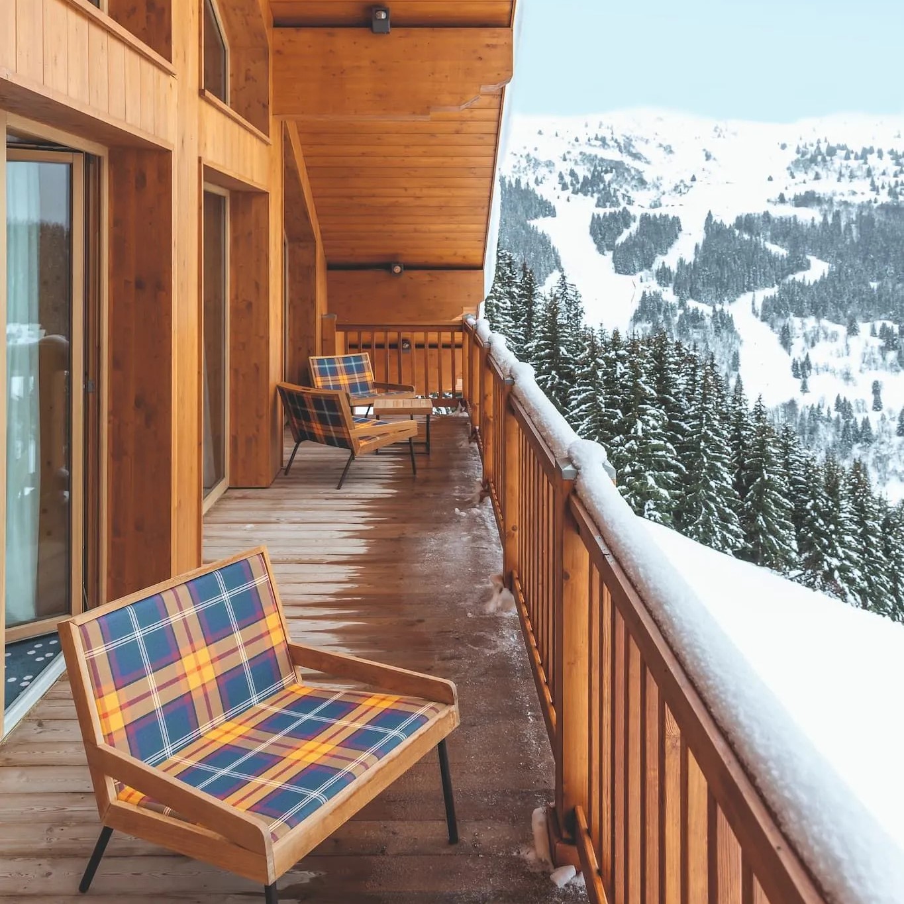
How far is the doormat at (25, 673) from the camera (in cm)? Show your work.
Edges: (58, 637), (4, 696)
Physical size ≈ 27.8 cm
Size in pixels = √((58 - 4)² + (696 - 637)²) = 80 px
Focal length ≈ 960 px
Depth = focal length × physical size / size in pixels = 960 × 27.8 / 80 = 333.6 cm
